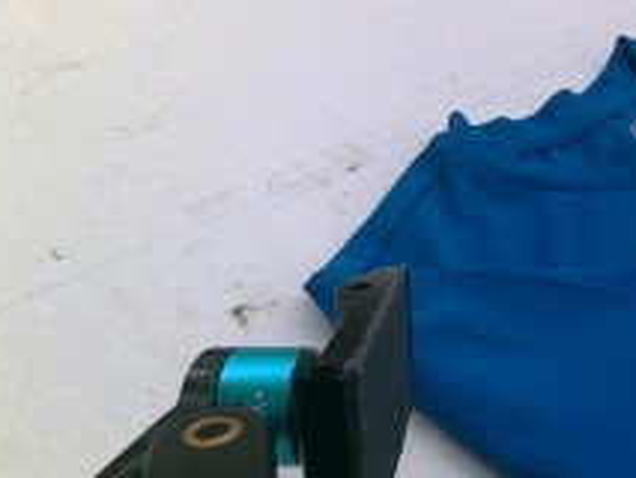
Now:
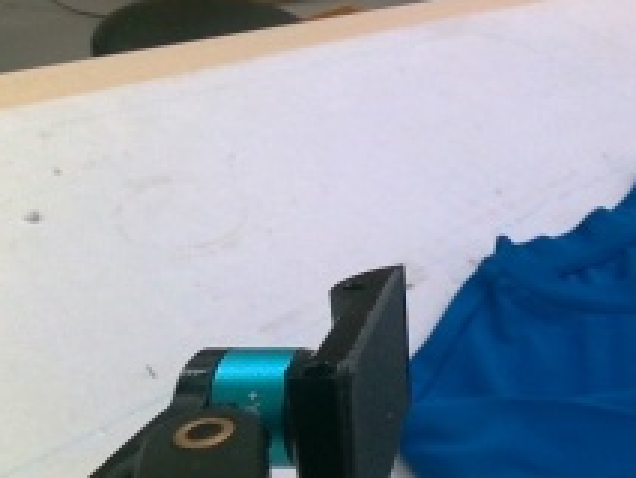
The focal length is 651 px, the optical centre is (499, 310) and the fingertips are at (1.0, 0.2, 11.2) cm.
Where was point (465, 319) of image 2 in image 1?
[414, 197]
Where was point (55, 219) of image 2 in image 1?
out of view
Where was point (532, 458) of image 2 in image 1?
[488, 329]
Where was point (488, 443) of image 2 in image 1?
[439, 314]
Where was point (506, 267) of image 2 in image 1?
[459, 144]
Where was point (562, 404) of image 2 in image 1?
[522, 277]
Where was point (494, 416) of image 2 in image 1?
[447, 289]
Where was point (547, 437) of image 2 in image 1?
[505, 309]
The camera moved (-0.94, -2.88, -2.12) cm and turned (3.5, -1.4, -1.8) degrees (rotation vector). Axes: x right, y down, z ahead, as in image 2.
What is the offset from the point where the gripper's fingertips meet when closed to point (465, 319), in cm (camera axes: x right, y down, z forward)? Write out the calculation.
In image 1: (414, 197)
Lens distortion: small
With the camera's turn undone = (414, 197) rotated by (-3.5, 1.4, 1.8) degrees = (434, 236)
Parallax in y = 236 − 319 = -83 px
Pixels from centre = 236 − 310 = -74 px
Depth = (focal length × move down − pixels from centre × move ahead) ÷ parallax = (651 × (-2.88) − (-74) × (-2.12)) ÷ (-83) = (-1874.88 − 156.88) ÷ (-83) = -2031.76 ÷ (-83) = 24.5 cm
Right of the camera = (x − centre x) × depth ÷ focal length = (465 − 499) × 24.5 ÷ 651 = -1.3 cm
Down from the camera = (y − centre y) × depth ÷ focal length = (319 − 310) × 24.5 ÷ 651 = 0.3 cm
From the fingertips = (right, down, depth) − fingertips = (-1.3, 0.3, 24.5) − (1.0, 0.2, 11.2) = (-2.3, 0.1, 13.3) cm
Is that point where the fingertips would close? no
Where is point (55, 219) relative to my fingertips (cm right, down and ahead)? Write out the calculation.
In image 1: out of view, so can't triangulate
Depth by eye ≈ 25.7 cm
Right of the camera ≈ -17.7 cm
Down from the camera ≈ -3.6 cm
From the fingertips = (right, down, depth) − fingertips = (-17.7, -3.6, 25.7) − (1.0, 0.2, 11.2) = (-18.7, -3.8, 14.5) cm
Is that point where the fingertips would close? no
